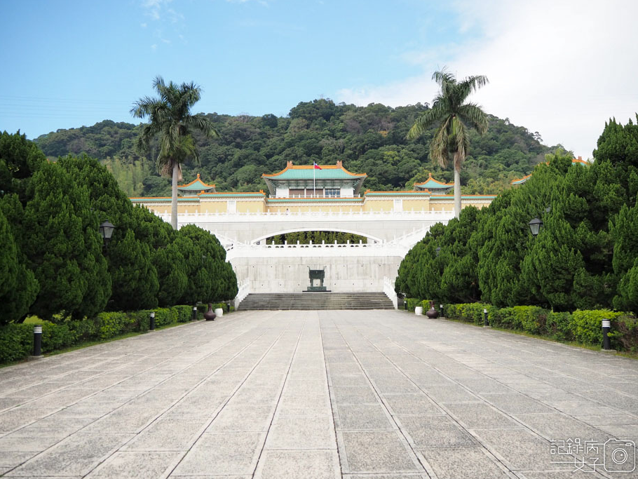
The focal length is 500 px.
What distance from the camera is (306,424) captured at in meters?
4.51

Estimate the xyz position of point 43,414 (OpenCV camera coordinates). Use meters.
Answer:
(-2.74, 1.74, 4.94)

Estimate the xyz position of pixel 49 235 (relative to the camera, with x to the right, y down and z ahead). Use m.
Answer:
(-5.31, -0.07, 9.77)

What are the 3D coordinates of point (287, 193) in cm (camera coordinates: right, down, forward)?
(-344, -492, 5347)

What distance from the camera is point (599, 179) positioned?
10.0 m

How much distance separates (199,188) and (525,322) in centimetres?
4561

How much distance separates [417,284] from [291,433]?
18859 millimetres

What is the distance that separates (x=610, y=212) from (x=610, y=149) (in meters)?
1.29

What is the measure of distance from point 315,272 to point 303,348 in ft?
75.8

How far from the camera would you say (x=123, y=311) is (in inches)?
580

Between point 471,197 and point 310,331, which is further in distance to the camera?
point 471,197

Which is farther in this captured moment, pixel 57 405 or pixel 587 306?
pixel 587 306

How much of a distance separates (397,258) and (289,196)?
21517 mm

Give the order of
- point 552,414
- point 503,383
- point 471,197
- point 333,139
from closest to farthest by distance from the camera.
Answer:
1. point 552,414
2. point 503,383
3. point 471,197
4. point 333,139

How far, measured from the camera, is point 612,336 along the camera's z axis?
354 inches

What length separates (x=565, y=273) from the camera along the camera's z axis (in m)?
10.4

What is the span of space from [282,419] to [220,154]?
73850 mm

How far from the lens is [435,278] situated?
20.0 meters

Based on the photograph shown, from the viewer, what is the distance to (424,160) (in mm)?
70631

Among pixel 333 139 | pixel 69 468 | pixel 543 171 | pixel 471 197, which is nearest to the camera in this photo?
pixel 69 468

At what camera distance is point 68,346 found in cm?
1029

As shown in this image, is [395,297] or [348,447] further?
[395,297]

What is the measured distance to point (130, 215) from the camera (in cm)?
1389
